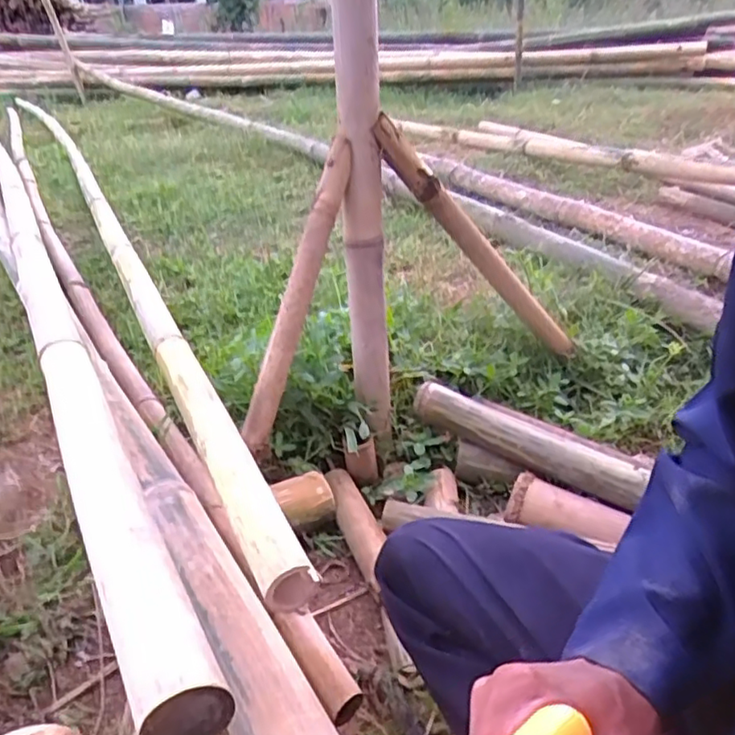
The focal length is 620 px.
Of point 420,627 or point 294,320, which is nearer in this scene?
point 420,627

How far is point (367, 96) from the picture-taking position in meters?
0.782

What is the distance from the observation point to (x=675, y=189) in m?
1.892

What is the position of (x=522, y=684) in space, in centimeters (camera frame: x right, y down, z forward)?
(7.3, 15.0, 29.6)

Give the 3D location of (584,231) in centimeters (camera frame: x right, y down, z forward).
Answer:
(57.4, -36.1, 165.3)

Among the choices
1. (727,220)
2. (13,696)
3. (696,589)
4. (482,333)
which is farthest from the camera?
(727,220)

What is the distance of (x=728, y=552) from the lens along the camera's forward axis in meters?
0.356

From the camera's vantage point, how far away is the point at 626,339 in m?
1.140

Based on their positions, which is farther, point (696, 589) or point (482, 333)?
point (482, 333)

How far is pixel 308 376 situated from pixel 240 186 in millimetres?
1158

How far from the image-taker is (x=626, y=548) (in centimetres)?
38.9

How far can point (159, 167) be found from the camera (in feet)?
7.061

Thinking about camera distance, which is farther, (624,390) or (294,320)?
(624,390)

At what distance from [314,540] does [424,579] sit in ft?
1.043

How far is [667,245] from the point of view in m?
1.507

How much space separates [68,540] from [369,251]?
575 millimetres

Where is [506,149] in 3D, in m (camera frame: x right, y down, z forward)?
(0.481, -0.754, 2.162)

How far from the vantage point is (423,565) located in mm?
585

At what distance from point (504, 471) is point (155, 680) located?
25.06 inches

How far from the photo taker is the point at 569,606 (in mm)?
521

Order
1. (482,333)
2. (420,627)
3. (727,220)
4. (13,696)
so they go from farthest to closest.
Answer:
(727,220) → (482,333) → (13,696) → (420,627)

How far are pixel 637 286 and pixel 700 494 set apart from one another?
105.6 centimetres

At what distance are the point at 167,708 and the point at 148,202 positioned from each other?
1628mm
